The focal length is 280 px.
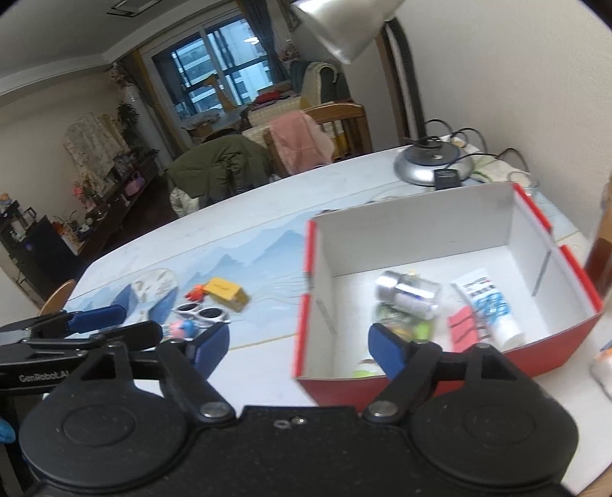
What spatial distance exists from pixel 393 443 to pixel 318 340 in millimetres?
232

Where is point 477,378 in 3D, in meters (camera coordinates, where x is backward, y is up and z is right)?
(-0.065, -0.033, 0.050)

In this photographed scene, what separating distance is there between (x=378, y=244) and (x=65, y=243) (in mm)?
2881

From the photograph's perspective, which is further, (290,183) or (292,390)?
(290,183)

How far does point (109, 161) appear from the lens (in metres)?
3.138

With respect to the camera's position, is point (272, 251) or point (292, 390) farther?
point (272, 251)

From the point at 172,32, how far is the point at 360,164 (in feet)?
16.017

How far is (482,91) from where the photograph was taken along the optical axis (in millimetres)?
501

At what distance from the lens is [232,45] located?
3.572 metres

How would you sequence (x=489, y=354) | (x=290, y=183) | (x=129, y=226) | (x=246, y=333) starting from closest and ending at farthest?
(x=489, y=354) → (x=246, y=333) → (x=290, y=183) → (x=129, y=226)

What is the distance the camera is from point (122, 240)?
2.921 meters

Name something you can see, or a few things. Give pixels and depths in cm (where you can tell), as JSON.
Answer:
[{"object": "yellow block", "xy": [226, 293], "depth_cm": 42.4}, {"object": "box", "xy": [432, 233], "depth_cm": 34.8}, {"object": "silver-capped clear bottle", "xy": [411, 294]}, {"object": "orange toy", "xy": [196, 293], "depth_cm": 47.7}]

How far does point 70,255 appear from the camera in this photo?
2.054 metres

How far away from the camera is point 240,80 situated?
3977 millimetres

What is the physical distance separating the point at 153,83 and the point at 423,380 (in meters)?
5.348

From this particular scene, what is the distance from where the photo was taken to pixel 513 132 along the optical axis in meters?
0.461

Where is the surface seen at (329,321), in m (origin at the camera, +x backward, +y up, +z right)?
(-0.332, -0.070, 0.034)

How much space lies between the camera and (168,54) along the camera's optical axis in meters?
3.461
